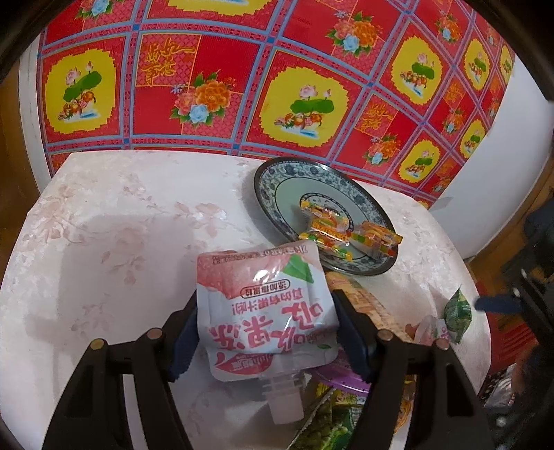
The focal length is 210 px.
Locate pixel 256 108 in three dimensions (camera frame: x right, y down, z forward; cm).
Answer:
(-1.4, -15.3, 22.2)

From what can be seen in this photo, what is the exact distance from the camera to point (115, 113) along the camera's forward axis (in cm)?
16.9

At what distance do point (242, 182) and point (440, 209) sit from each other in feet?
2.23

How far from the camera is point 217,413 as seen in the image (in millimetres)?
83

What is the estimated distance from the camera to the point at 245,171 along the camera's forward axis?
0.766ft

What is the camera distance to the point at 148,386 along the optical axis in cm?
4.7

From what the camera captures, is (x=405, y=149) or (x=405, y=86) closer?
(x=405, y=86)

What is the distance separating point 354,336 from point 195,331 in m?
0.07

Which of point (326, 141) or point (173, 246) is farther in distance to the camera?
point (326, 141)

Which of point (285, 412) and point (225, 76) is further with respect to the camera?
point (225, 76)

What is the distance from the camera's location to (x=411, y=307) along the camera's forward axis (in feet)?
0.59

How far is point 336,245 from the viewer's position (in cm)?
16.7

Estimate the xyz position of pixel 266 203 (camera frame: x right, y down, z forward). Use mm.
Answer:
(-2, -29, 188)

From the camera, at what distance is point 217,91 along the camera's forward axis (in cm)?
19.2

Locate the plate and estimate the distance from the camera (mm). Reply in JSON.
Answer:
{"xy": [277, 180], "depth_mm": 224}

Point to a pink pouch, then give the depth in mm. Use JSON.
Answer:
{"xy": [266, 311], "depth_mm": 98}

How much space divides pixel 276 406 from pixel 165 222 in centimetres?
15.1

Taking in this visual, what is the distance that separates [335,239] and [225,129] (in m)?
0.18

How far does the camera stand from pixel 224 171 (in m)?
0.22
